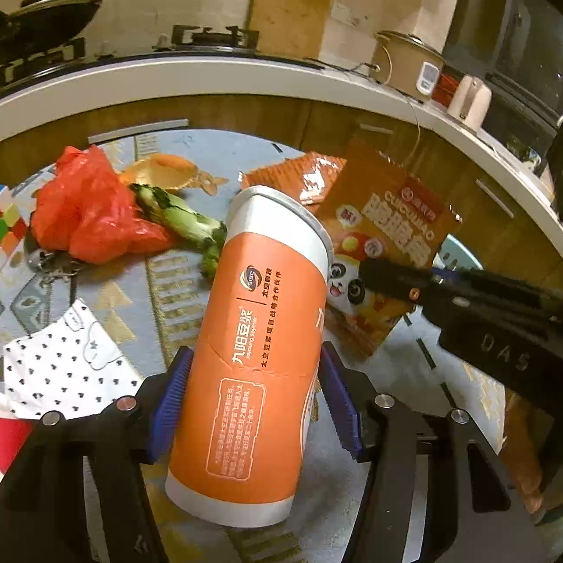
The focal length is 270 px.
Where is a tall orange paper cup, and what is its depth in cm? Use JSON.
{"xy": [257, 344], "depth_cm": 8.2}
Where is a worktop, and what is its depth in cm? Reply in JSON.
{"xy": [331, 497], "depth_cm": 11.1}
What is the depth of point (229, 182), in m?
0.26
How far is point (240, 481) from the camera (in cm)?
6.8
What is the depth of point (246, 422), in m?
0.07
